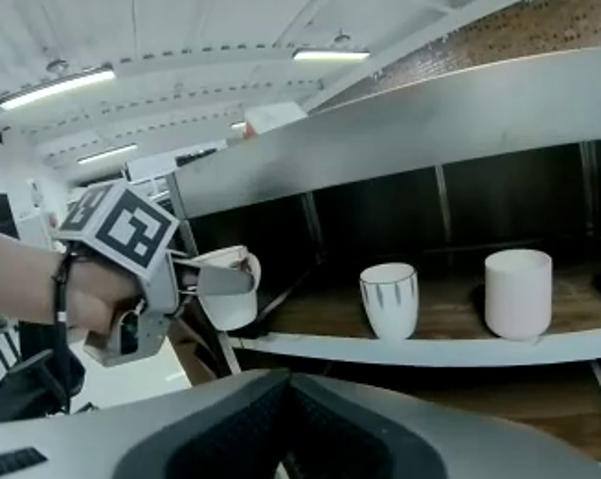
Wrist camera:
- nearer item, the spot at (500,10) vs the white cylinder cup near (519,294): white cylinder cup near (519,294)
